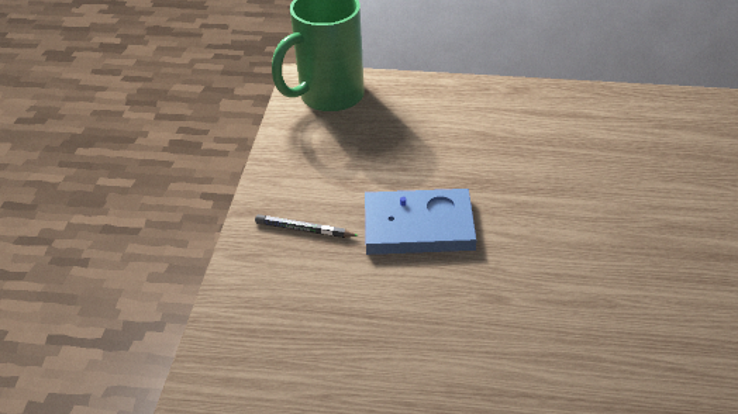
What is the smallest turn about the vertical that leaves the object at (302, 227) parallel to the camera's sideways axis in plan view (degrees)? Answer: 15
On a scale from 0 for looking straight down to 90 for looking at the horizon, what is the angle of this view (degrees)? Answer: 46
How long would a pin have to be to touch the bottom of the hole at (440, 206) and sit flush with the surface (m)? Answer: 0.004
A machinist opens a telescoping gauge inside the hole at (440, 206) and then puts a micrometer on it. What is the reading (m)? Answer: 0.025
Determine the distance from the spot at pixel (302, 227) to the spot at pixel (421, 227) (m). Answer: 0.103
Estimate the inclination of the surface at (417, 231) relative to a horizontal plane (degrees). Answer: 0
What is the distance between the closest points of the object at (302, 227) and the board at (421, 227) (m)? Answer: 0.006
